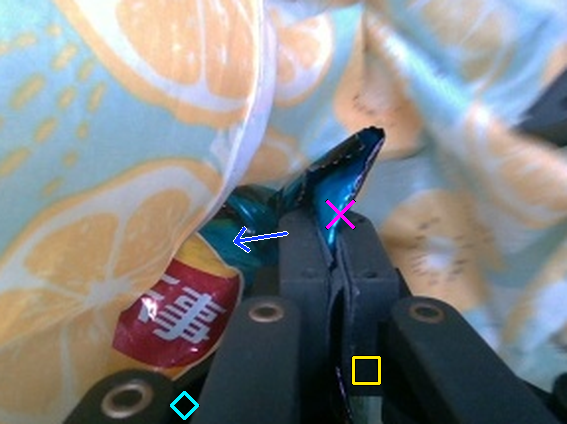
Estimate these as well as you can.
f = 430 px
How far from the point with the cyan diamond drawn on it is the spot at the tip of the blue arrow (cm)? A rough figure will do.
7 cm
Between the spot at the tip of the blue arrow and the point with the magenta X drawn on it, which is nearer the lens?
That's the point with the magenta X drawn on it.
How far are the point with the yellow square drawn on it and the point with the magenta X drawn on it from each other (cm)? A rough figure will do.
Roughly 4 cm in a straight line.
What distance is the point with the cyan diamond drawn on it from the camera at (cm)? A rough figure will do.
Looks like 6 cm.
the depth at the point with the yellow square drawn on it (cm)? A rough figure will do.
8 cm.
